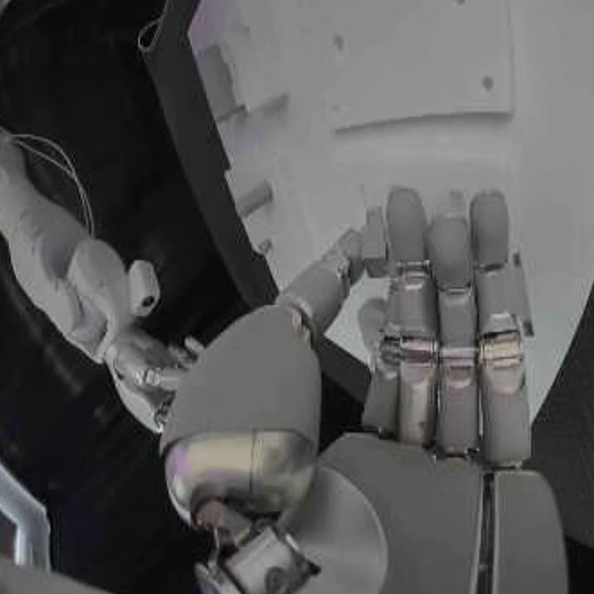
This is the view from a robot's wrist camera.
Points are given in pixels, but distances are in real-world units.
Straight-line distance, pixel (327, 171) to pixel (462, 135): 10 cm.
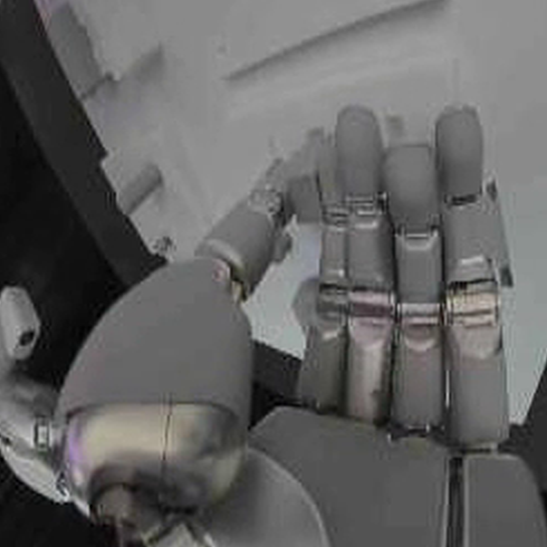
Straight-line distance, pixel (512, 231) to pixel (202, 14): 17 cm.
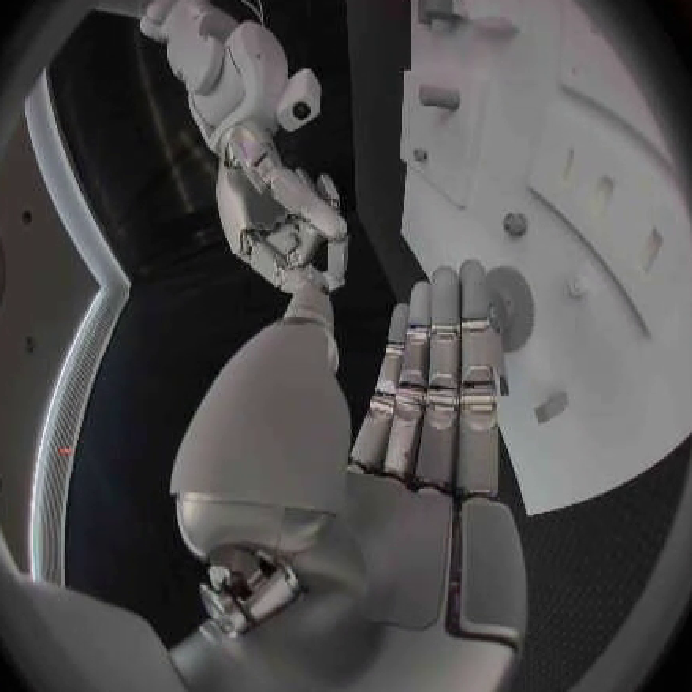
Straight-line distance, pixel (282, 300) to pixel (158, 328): 74 cm.
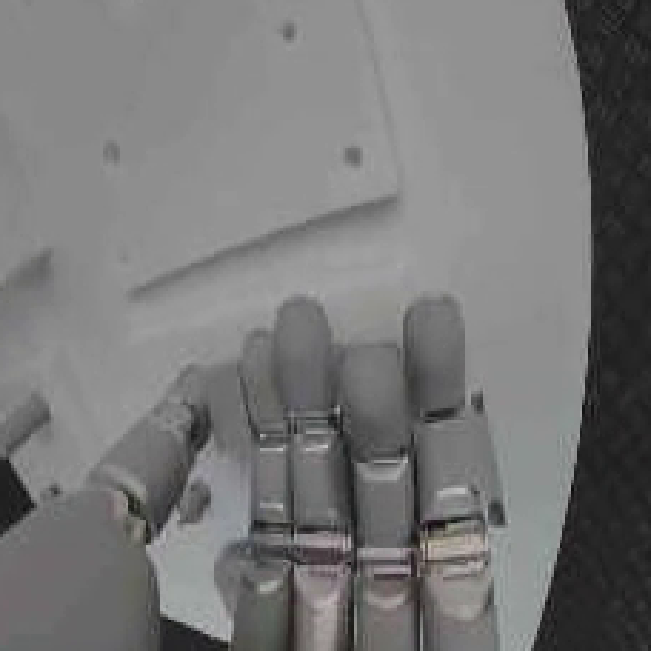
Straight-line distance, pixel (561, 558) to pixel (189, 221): 17 cm.
